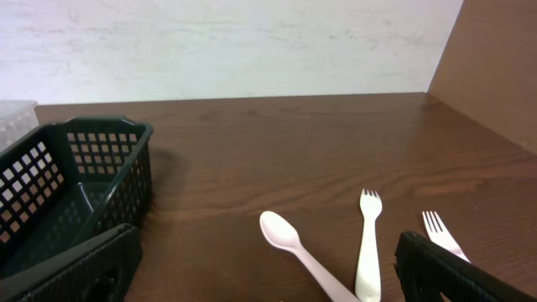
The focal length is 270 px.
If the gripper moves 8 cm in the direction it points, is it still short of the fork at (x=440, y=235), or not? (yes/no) Yes
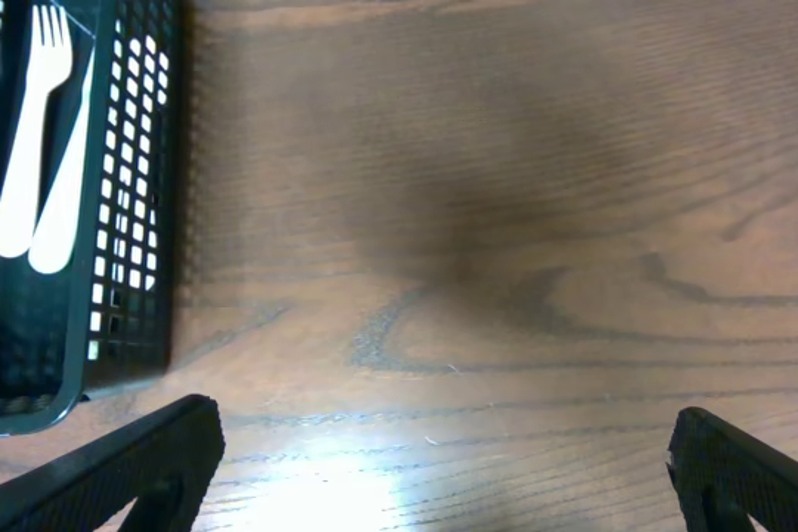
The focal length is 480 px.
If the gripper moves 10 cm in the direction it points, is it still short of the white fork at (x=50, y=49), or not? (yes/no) Yes
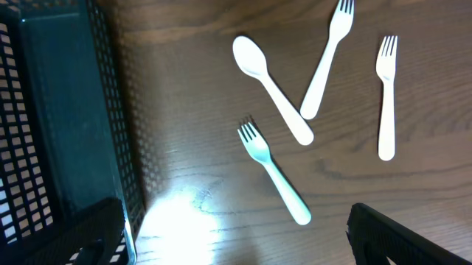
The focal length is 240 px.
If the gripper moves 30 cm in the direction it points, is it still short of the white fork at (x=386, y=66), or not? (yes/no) No
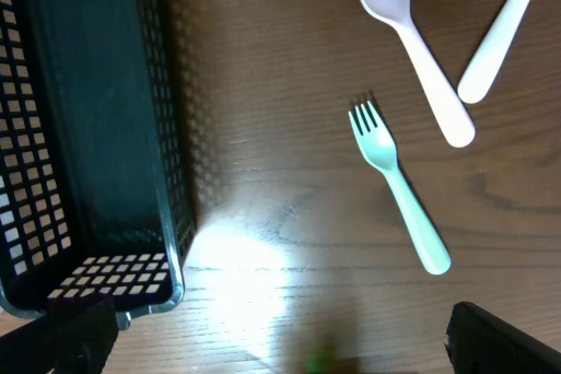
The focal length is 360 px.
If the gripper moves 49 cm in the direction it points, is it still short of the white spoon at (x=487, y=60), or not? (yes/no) No
